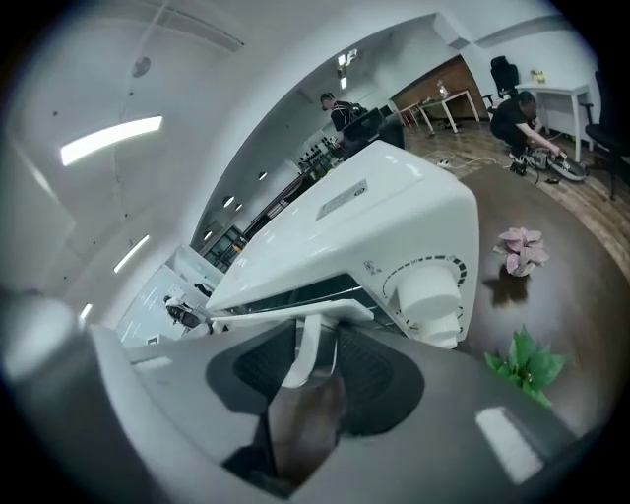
Please determine how far apart the spot at 277,276 and the door at 342,310 are. (in cm)

6.5 centimetres.

Ranking the spot at 307,266 and the door at 342,310 by distance from the camera, which comes out farther?

The spot at 307,266.

Estimate depth: the spot at 200,210. (in cm)

307.1 centimetres.

Can you see whether the spot at 448,264 or the spot at 334,209 is farther from the camera?

The spot at 334,209.

what depth is the spot at 277,276 at
(in cm)

12.9 centimetres.

